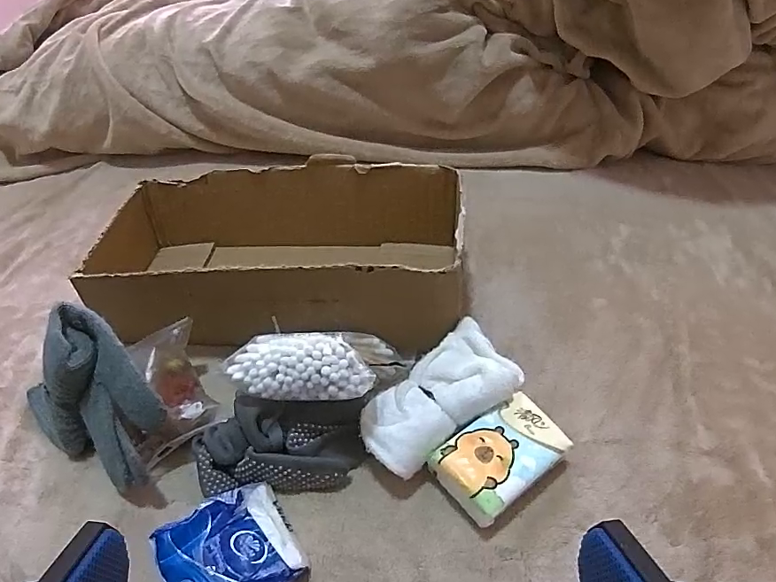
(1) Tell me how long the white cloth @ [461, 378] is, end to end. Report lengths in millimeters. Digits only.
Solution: 88
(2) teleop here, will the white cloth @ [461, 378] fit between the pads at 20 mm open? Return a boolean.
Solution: false
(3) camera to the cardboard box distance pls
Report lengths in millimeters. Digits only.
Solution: 419
